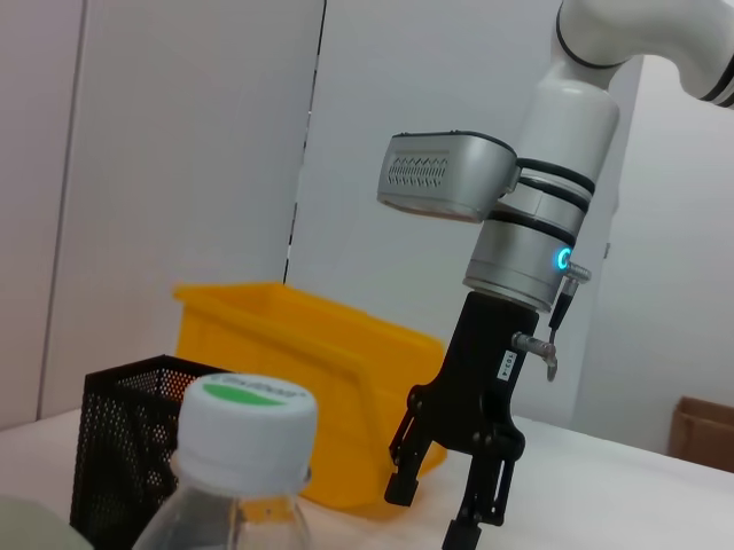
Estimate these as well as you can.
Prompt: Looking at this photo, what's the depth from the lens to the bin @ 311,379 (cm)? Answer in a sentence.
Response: Along the camera's viewing axis, the bin @ 311,379 is 51.1 centimetres out.

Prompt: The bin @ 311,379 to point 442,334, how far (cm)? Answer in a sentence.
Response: The distance from the bin @ 311,379 to point 442,334 is 44.9 centimetres.

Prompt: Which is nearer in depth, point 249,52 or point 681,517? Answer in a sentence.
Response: Of point 681,517 and point 249,52, the one nearer the lens is point 681,517.

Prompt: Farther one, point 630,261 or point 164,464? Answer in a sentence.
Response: Of point 630,261 and point 164,464, the camera is farther from point 630,261.

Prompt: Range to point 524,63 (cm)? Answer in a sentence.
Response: In this image, the depth of point 524,63 is roughly 87.9 centimetres.

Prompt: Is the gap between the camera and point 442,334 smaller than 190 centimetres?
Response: yes

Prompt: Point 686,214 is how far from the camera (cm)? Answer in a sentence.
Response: Point 686,214 sits 249.1 centimetres from the camera.

